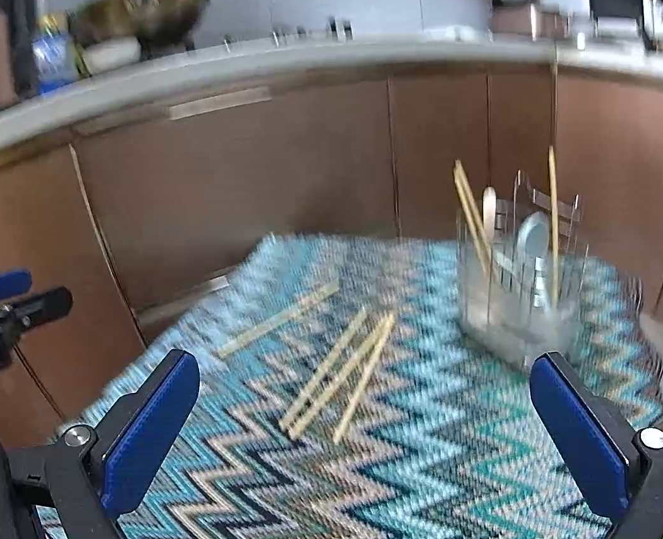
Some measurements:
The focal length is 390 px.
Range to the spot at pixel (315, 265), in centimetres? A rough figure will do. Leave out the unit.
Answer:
60
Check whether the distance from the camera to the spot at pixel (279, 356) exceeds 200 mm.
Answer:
yes
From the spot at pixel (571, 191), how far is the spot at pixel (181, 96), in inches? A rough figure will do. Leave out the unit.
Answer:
41
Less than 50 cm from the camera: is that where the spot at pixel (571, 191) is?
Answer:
no
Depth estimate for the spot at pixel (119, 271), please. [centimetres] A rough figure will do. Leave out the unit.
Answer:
59
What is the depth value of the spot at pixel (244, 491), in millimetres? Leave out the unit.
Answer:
287
